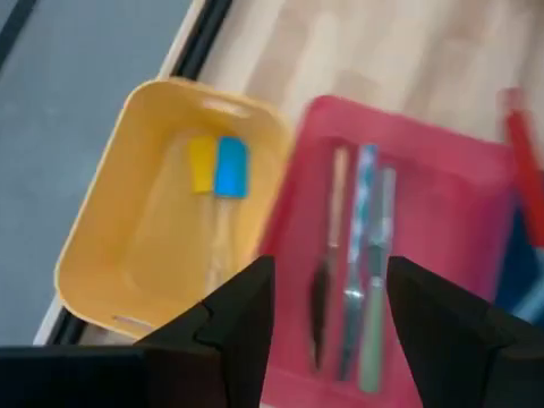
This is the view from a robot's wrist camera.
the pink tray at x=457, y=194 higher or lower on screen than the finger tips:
higher
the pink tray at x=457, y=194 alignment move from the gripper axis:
14.6 centimetres right, 5.7 centimetres down
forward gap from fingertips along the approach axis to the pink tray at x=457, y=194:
25.1 centimetres
